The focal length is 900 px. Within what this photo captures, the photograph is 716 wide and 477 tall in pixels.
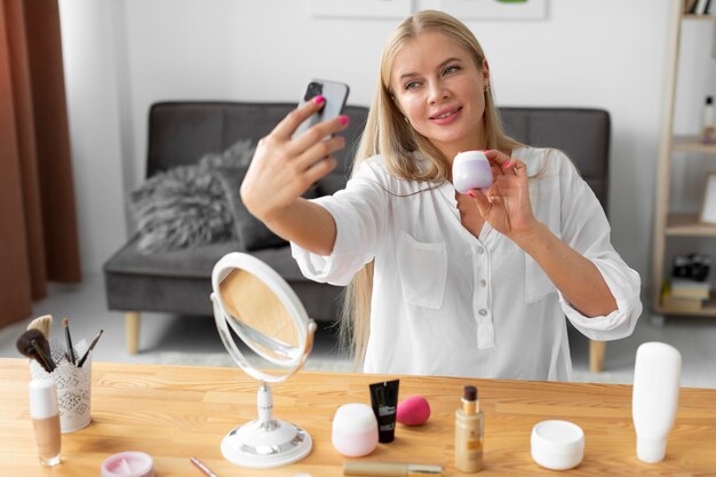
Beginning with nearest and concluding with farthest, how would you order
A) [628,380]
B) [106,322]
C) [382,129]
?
1. [382,129]
2. [628,380]
3. [106,322]

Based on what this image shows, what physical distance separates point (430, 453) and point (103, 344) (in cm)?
249

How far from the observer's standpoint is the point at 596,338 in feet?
5.10

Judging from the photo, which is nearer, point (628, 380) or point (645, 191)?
point (628, 380)

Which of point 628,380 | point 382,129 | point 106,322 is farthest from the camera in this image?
point 106,322

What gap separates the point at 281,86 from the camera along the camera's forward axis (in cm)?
411

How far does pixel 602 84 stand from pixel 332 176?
126 centimetres

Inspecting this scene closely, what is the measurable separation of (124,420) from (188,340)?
2.20 meters

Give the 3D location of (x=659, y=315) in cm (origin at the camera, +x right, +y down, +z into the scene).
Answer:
(126, 32, 376)

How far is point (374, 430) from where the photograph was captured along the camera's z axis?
1.30 metres

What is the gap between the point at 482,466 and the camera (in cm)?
127

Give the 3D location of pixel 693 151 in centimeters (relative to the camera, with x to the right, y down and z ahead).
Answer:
(138, -36, 369)

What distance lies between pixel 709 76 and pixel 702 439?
286cm

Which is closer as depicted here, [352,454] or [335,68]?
[352,454]

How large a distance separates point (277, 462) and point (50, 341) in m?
0.42

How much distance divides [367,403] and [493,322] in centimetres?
34

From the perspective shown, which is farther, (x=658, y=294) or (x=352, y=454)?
(x=658, y=294)

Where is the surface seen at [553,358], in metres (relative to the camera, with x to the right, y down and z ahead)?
(0.37, 0.23, 1.71)

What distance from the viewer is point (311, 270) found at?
1.52m

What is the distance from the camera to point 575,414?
1.41 m

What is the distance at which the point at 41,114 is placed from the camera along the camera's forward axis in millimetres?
3938

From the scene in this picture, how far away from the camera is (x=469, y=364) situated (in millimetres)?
1682

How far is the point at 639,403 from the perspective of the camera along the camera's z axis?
50.4 inches
